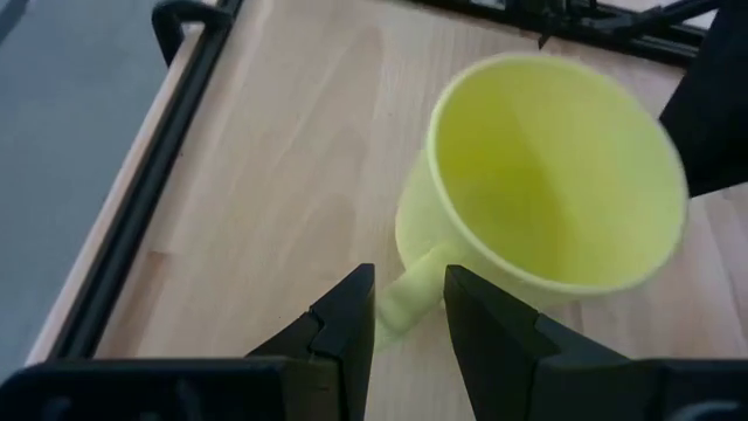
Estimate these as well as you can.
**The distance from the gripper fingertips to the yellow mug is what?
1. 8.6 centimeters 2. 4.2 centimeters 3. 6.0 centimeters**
1. 8.6 centimeters

